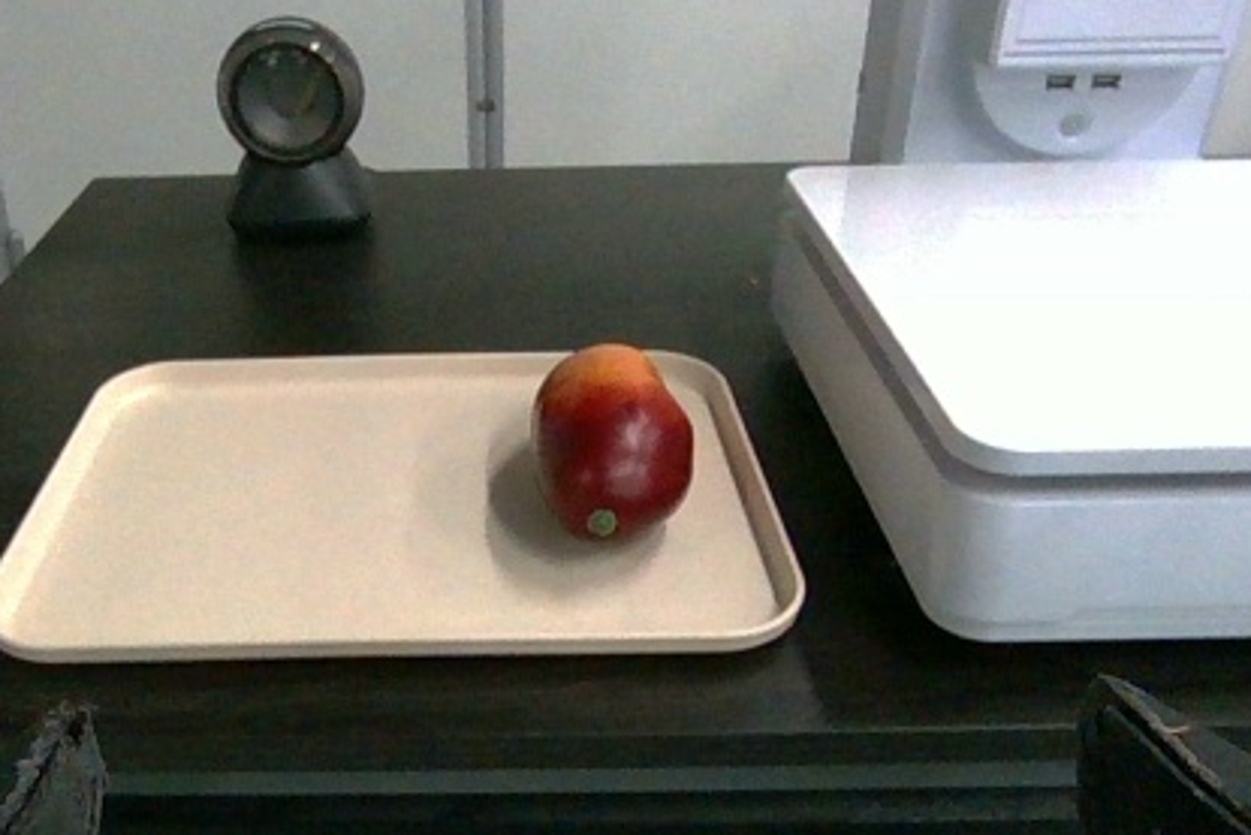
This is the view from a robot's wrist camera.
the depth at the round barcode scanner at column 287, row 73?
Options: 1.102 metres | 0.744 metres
0.744 metres
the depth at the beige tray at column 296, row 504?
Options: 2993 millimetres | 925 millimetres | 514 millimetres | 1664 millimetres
514 millimetres
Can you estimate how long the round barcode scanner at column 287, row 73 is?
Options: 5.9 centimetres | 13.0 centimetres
13.0 centimetres
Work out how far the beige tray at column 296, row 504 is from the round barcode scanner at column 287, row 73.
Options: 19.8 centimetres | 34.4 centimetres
34.4 centimetres
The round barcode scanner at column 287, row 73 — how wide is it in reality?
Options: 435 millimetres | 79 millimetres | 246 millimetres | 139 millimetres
79 millimetres
